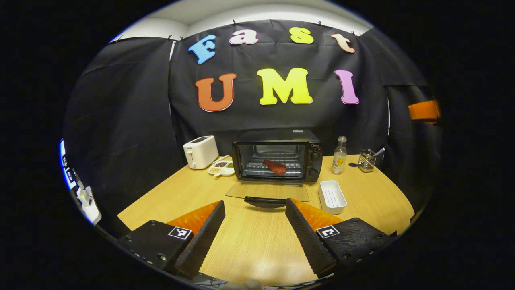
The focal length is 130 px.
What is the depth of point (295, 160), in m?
0.58
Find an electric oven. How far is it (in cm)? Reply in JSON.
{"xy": [277, 155], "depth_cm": 65.9}
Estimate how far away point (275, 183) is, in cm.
48.9
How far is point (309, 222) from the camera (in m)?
0.09
